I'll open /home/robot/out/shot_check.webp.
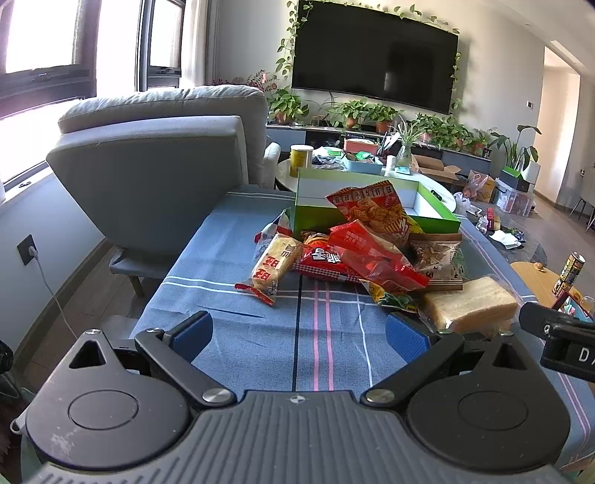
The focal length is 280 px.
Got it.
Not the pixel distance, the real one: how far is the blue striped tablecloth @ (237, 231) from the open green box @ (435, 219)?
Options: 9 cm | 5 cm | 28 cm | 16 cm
28 cm
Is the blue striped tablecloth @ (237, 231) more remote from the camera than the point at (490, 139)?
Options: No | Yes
No
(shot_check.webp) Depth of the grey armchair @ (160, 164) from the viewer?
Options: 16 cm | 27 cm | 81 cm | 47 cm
47 cm
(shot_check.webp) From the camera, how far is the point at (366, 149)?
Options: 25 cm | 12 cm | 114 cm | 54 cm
114 cm
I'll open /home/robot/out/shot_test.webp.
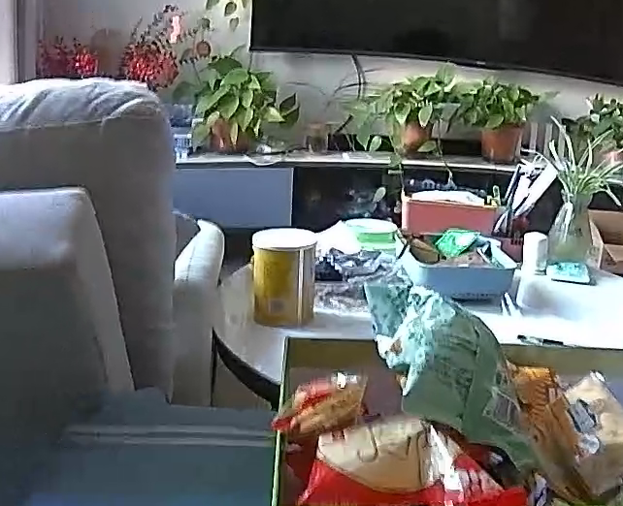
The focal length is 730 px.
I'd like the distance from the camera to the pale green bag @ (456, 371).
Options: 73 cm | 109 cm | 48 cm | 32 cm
32 cm
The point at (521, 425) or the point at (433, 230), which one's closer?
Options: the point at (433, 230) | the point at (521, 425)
the point at (521, 425)
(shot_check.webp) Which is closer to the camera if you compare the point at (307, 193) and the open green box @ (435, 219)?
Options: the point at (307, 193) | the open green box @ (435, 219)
the open green box @ (435, 219)
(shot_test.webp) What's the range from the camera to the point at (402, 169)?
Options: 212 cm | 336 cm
212 cm
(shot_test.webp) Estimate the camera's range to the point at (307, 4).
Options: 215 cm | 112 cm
215 cm
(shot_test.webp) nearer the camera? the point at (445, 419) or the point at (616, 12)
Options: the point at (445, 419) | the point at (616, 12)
the point at (445, 419)
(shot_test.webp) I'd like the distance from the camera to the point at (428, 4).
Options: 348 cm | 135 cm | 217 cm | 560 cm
217 cm
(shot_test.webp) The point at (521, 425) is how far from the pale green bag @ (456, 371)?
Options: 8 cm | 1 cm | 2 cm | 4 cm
4 cm
